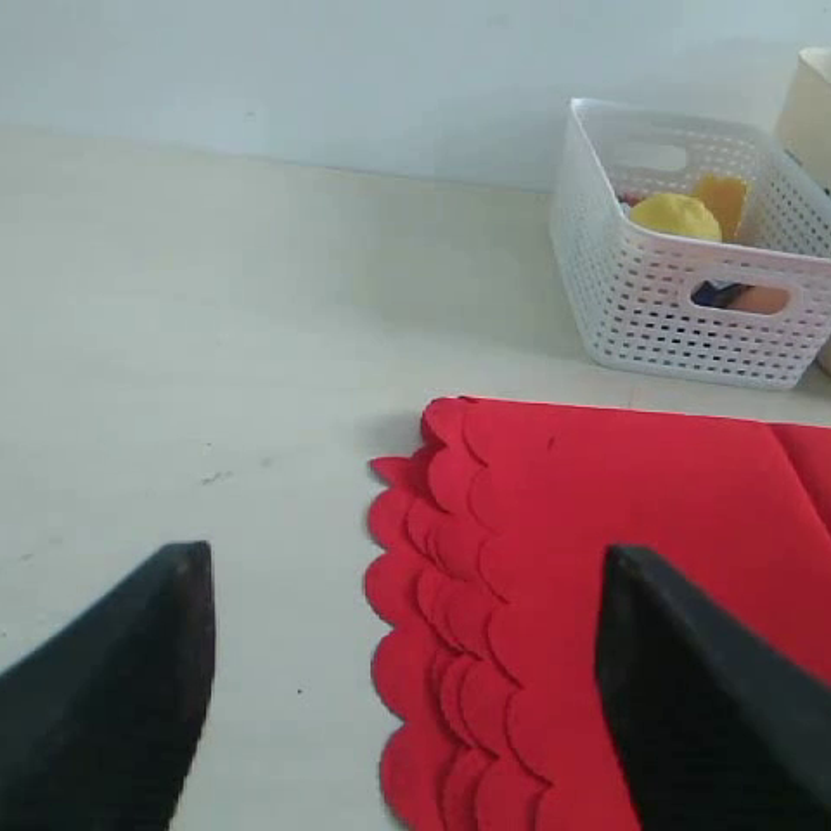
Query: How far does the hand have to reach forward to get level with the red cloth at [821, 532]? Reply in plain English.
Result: The fingertips would draw even with the red cloth at [821, 532] after a forward move of 24.4cm.
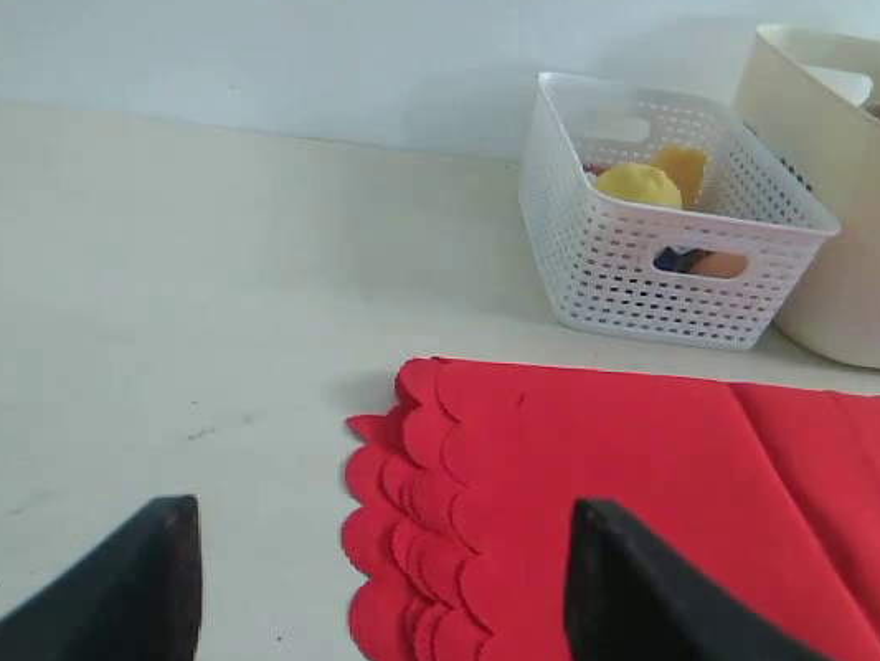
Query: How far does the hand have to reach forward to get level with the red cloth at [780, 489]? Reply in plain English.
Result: The fingertips would draw even with the red cloth at [780, 489] after a forward move of 24.3cm.
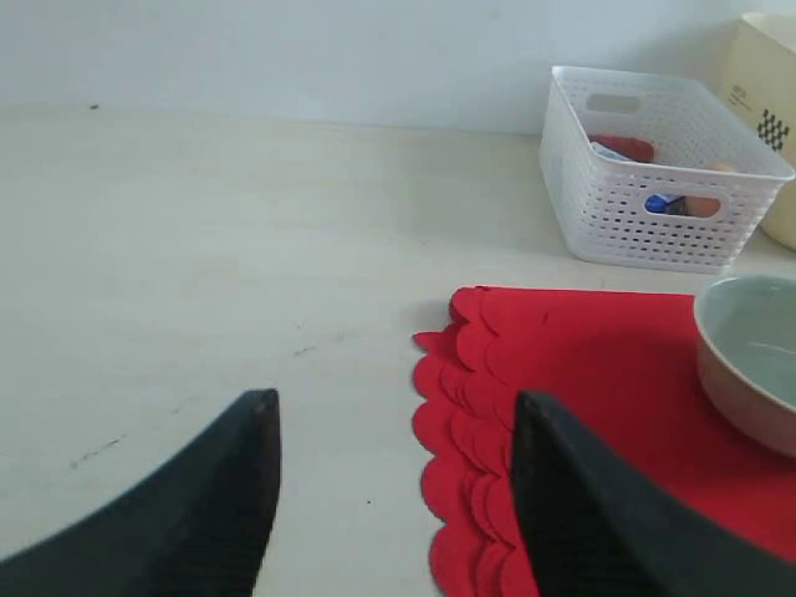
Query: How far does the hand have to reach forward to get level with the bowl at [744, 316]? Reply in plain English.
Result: The fingertips would draw even with the bowl at [744, 316] after a forward move of 24.9cm.
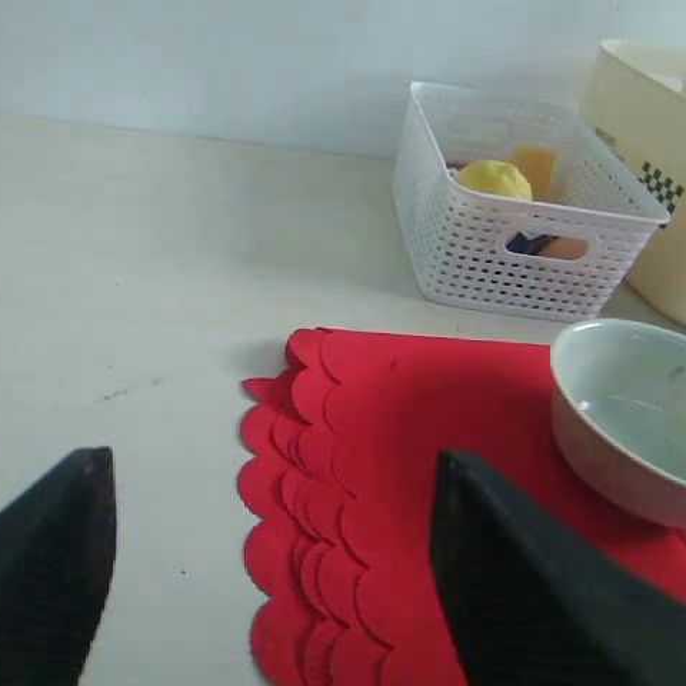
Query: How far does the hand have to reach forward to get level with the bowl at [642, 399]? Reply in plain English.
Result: The fingertips would draw even with the bowl at [642, 399] after a forward move of 25.8cm.
